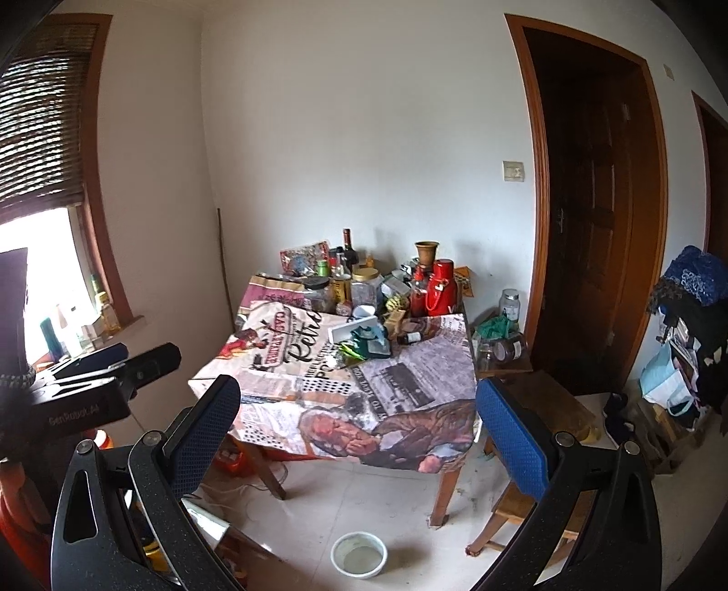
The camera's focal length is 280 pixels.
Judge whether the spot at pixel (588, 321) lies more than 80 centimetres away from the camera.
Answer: yes
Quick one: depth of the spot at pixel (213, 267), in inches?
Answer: It's 49.8 inches away.
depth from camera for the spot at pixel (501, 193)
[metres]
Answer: The depth is 0.928 metres.
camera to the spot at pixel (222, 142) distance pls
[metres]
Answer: Its depth is about 1.081 metres.
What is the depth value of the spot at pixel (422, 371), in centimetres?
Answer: Somewhere near 64.1 centimetres.
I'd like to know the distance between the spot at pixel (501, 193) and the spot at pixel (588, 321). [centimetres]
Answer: Somewhere around 123.8 centimetres.
